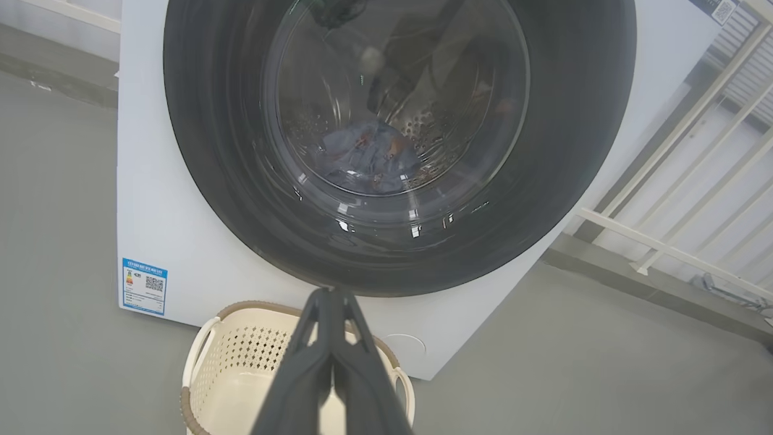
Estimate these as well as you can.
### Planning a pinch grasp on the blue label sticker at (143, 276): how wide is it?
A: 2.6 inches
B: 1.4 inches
A: 2.6 inches

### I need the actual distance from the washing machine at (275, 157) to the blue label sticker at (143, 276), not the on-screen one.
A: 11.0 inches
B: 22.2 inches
A: 11.0 inches

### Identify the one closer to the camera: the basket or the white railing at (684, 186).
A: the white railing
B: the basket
B: the basket

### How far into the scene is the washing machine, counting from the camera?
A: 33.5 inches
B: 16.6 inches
B: 16.6 inches

